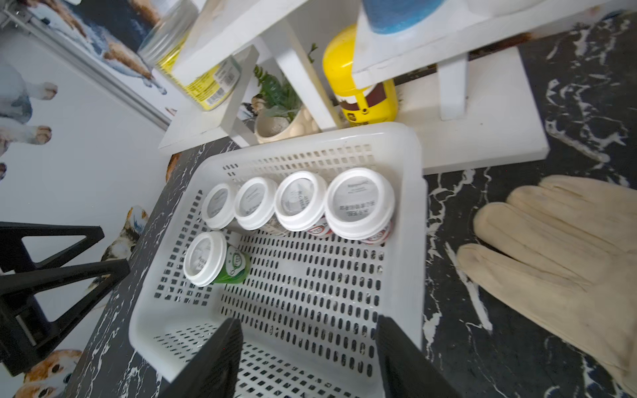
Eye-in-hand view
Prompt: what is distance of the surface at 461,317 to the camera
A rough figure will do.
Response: About 0.21 meters

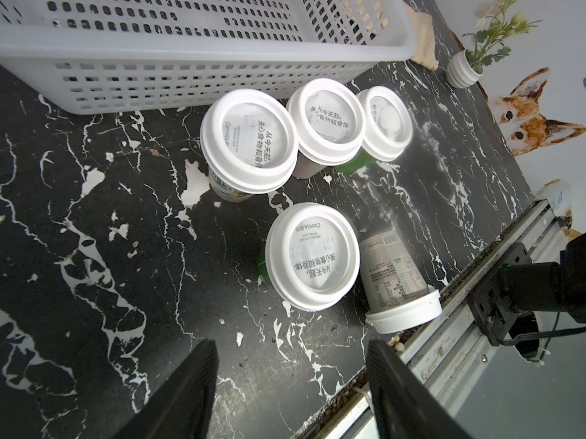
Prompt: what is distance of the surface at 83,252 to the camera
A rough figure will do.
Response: About 0.18 meters

